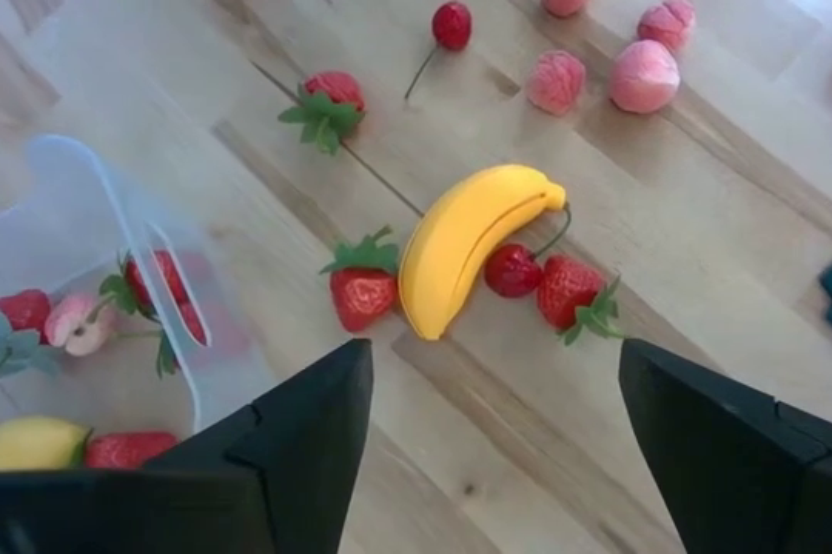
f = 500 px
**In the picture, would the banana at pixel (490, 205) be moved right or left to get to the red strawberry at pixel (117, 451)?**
left

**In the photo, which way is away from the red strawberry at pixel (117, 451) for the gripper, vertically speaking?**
up

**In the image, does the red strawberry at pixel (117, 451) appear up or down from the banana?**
down

